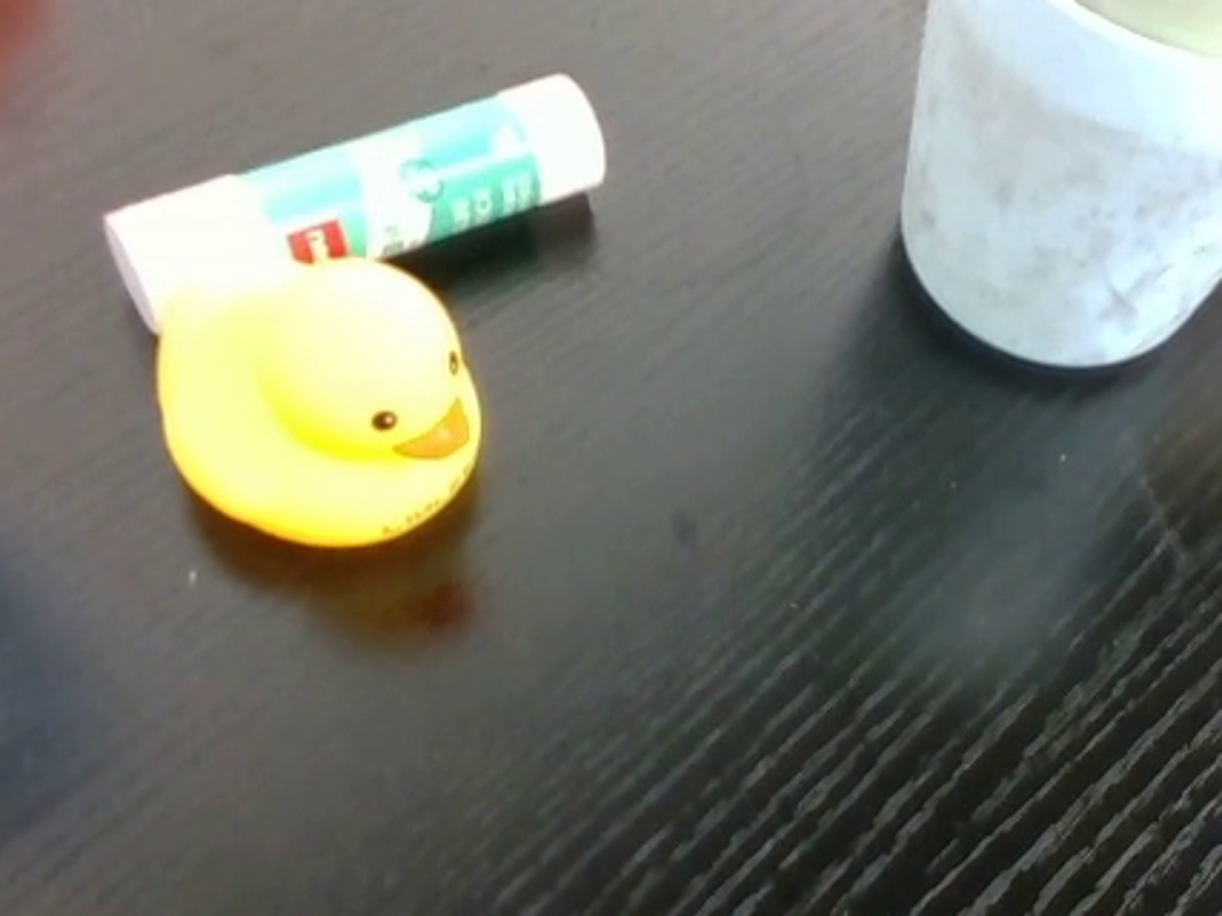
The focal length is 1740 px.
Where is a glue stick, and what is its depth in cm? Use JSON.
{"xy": [447, 173], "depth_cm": 29.7}
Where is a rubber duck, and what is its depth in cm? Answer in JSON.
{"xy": [319, 407], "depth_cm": 25.0}
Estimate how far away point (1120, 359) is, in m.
0.321
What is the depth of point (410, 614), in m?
0.273
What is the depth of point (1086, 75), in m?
0.249
